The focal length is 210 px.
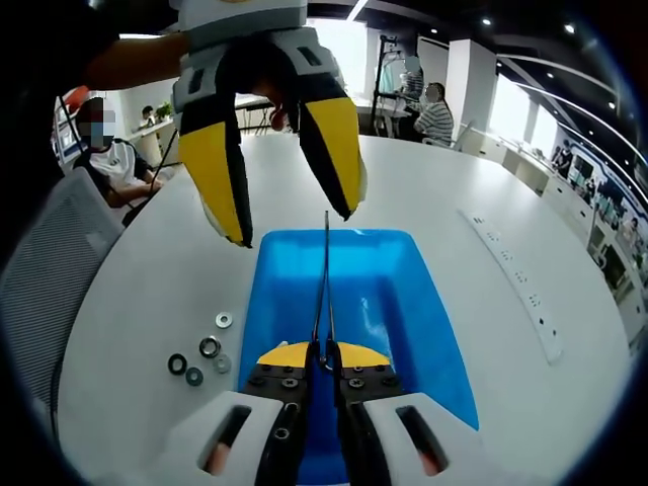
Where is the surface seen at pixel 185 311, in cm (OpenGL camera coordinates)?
(-12.9, -5.9, -16.1)

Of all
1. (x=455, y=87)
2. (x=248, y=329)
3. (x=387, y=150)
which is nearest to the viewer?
(x=248, y=329)

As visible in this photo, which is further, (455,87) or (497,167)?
(455,87)

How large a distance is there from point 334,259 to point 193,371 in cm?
15.2

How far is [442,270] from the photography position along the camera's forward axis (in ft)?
0.70

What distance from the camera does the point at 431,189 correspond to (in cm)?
36.1

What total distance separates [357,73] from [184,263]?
4.06 meters

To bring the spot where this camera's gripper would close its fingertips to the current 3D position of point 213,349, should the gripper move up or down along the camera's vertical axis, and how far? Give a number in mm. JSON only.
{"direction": "down", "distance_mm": 19}

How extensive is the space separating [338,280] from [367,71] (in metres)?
4.09

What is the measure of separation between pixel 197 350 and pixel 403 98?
1.99m

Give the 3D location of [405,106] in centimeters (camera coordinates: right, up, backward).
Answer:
(80.9, 142.2, -170.6)

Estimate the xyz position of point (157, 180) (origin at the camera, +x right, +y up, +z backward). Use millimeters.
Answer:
(-763, 306, -718)

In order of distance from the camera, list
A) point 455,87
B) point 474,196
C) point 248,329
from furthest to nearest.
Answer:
point 455,87
point 474,196
point 248,329

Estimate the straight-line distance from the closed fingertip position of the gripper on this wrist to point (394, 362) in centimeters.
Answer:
5.7

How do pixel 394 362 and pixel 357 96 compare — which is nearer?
pixel 394 362

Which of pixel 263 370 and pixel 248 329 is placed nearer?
pixel 263 370

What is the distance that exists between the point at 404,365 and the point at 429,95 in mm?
2226

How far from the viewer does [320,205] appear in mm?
296

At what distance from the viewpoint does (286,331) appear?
158 millimetres

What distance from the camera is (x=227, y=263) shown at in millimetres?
208

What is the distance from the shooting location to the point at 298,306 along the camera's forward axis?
17.6 cm

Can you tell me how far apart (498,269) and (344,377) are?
0.27 metres

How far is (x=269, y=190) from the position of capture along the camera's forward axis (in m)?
0.32

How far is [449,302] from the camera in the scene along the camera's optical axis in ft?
0.60

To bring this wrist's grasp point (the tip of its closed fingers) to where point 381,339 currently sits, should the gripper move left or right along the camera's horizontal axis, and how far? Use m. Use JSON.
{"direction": "right", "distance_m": 0.040}

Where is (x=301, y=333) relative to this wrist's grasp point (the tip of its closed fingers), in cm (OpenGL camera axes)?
(-2.3, -0.5, -3.2)

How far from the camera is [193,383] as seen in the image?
0.12 metres
